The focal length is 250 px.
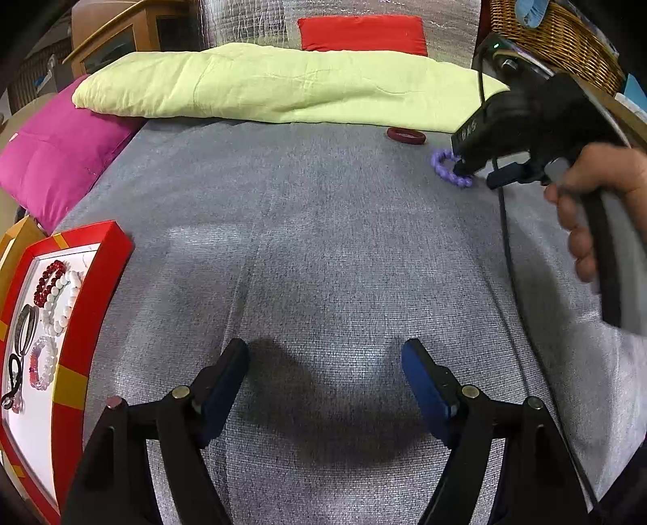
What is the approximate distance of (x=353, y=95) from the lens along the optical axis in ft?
0.884

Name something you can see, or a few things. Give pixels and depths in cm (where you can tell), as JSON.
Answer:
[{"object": "grey bed cover", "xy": [323, 250], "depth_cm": 15.8}, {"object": "red tray", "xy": [94, 291]}]

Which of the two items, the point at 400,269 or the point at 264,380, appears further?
the point at 400,269

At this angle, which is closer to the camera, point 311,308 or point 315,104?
point 311,308

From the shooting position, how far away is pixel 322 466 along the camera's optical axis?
0.287 feet

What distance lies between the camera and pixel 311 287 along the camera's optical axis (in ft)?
0.467

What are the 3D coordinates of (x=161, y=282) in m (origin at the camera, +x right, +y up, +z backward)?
(-0.112, -0.003, -0.145)

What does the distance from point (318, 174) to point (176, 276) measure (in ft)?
0.477

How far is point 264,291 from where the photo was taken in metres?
0.141

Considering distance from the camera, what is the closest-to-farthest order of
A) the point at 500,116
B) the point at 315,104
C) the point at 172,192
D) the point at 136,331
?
the point at 500,116
the point at 136,331
the point at 172,192
the point at 315,104

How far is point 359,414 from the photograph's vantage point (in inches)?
3.99

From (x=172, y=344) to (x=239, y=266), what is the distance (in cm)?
6.5

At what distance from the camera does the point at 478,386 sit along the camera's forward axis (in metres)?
0.103

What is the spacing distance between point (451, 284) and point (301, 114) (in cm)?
29.1

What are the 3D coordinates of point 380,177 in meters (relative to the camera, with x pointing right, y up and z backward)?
(0.051, 0.089, -0.205)

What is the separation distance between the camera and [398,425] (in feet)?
0.319

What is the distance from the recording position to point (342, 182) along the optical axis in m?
0.201

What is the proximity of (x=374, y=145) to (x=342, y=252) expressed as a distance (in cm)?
16.3
